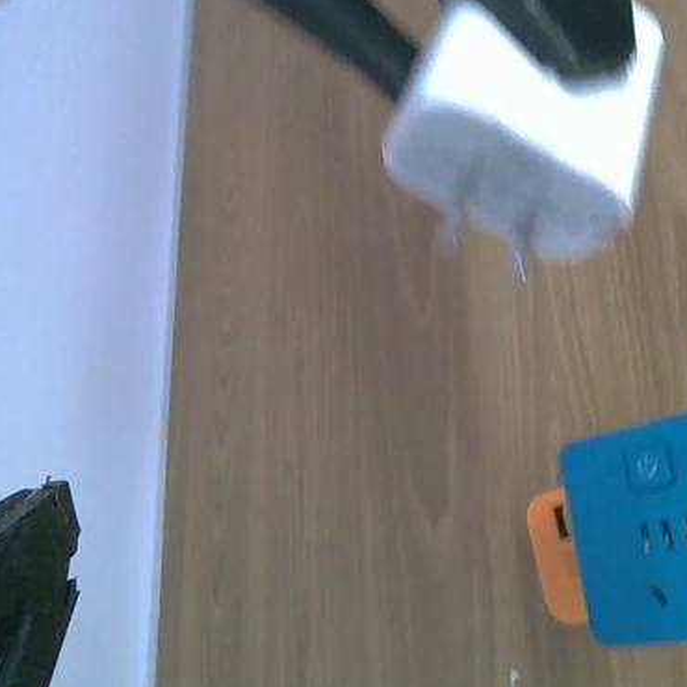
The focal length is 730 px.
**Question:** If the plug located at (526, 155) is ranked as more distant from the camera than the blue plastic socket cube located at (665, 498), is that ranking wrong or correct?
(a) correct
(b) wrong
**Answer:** (b)

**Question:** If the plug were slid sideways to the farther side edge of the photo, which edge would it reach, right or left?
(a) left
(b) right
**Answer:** (a)

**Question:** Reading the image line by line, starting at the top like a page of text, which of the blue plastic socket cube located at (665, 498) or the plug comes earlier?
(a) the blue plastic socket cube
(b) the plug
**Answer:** (b)

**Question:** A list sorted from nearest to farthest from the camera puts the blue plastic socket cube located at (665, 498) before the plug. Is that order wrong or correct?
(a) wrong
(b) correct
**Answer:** (a)

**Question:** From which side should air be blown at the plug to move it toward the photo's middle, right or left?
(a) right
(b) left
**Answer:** (a)

